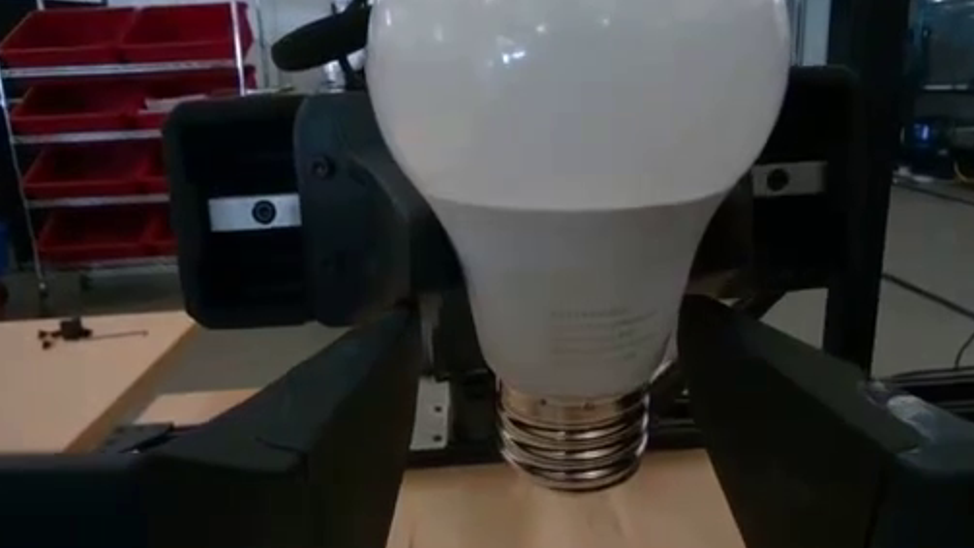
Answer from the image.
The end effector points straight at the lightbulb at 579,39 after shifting 0.0 cm to the right and 5.0 cm up.
